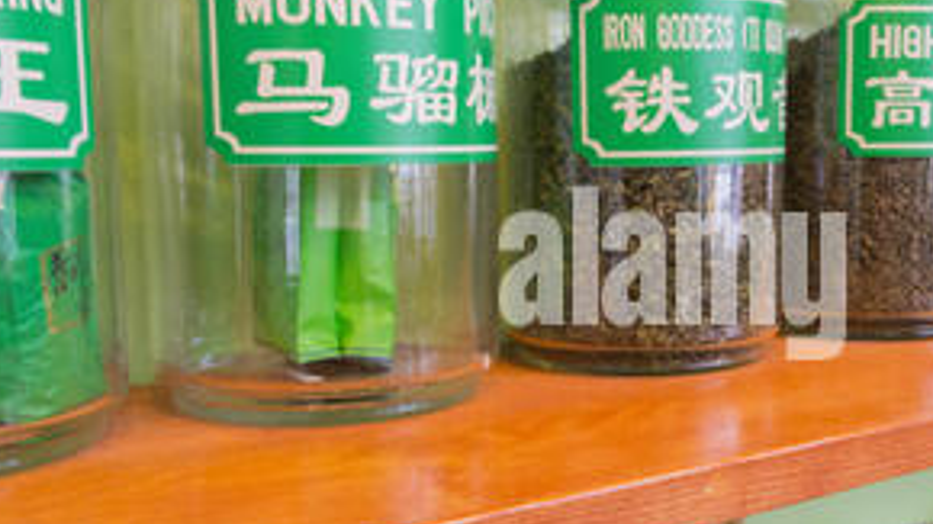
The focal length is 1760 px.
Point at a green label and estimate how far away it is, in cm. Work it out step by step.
Position in the image: (345, 53)
Edges: (204, 36), (490, 69)
Size in the image = sqrt((490 - 204)^2 + (69 - 36)^2) = 288 px
Physical size: about 12.9 cm
Depth = focal length * physical size / size in the image = 1760 * 12.9 / 288 = 78.8 cm
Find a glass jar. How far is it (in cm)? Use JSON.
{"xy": [896, 94], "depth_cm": 98.7}
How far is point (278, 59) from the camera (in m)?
0.79
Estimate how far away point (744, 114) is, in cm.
92.1
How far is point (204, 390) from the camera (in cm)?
83.8
